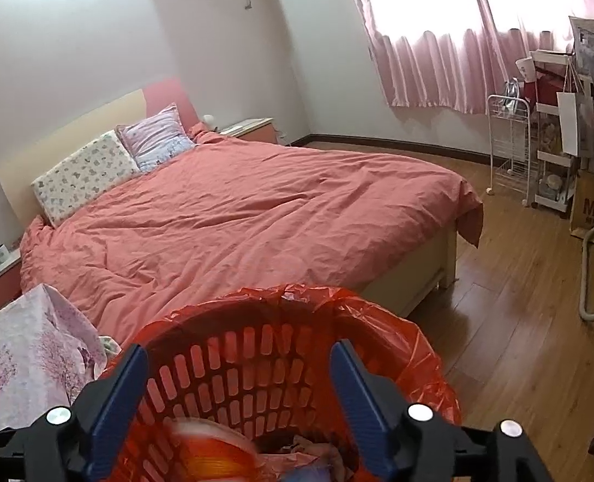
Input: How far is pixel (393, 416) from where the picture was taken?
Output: 7.8 centimeters
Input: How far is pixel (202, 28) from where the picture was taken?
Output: 225.1 centimeters
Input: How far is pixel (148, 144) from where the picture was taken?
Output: 202.8 centimeters
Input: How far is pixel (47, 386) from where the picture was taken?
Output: 24.1 centimeters
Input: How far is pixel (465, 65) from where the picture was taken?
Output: 167.7 centimeters
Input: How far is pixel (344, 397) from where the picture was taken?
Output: 10.0 centimeters
